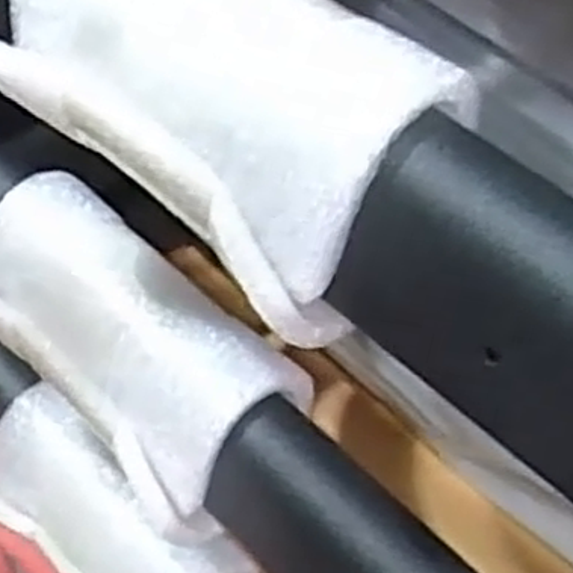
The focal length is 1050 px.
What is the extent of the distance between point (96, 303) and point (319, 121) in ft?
0.296

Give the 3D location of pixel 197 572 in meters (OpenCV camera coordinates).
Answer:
(-0.023, 0.073, 0.266)

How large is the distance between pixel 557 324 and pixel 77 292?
119 millimetres

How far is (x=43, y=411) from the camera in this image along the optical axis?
0.293m

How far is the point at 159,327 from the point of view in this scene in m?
0.220

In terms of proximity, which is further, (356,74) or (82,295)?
(82,295)

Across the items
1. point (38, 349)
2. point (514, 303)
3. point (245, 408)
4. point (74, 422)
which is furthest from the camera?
point (74, 422)

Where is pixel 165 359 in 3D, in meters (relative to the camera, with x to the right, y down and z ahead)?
(-0.025, 0.015, 0.213)

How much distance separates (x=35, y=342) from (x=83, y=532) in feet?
0.246

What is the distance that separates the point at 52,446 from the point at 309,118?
0.555ft

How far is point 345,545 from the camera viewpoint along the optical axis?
7.94 inches

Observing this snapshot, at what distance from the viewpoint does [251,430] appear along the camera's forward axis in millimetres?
209

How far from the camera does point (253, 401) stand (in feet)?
0.684

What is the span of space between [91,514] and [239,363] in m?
0.098

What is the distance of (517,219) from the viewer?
0.142m

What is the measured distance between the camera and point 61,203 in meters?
0.239

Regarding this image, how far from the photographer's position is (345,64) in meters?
0.154

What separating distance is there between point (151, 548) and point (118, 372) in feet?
0.233

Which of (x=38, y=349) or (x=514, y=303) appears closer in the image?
(x=514, y=303)

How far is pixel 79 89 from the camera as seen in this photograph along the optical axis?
0.175m

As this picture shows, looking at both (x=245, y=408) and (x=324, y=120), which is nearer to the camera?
(x=324, y=120)

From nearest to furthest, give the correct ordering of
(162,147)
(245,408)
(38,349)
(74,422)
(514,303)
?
(514,303) → (162,147) → (245,408) → (38,349) → (74,422)

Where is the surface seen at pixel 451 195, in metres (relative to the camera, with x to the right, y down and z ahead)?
(0.022, -0.012, 0.146)
